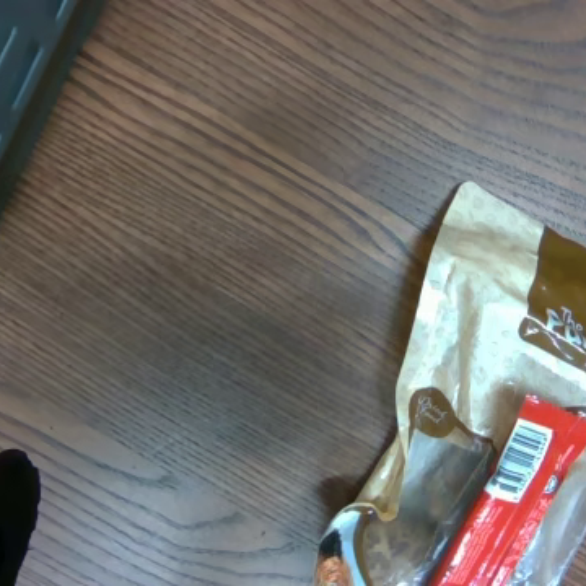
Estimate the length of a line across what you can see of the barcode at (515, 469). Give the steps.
Actual span ≈ 3.2 cm
Edges: (502, 498), (537, 425)
Span in pixels = √((537 − 502)² + (498 − 425)²) = 81 px
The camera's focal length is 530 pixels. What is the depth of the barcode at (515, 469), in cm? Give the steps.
Depth = focal length × actual span / span in pixels = 530 × 3.2 / 81 = 20.9 cm
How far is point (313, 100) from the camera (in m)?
0.24
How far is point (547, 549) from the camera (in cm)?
22.1
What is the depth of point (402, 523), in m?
0.24
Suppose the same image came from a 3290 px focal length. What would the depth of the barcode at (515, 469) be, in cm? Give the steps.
Depth = focal length × actual span / span in pixels = 3290 × 3.2 / 81 = 130.0 cm
